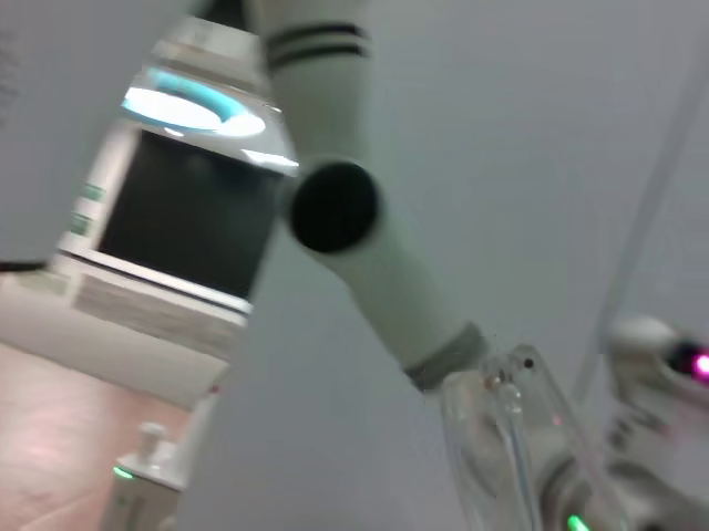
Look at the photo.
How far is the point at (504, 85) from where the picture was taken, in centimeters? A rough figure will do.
80
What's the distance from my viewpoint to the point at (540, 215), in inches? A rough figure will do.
30
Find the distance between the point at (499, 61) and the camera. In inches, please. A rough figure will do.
32
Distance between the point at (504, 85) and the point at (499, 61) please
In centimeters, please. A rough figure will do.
3
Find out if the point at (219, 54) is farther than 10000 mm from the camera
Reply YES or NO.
NO.
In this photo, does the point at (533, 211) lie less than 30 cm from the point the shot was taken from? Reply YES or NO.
NO.
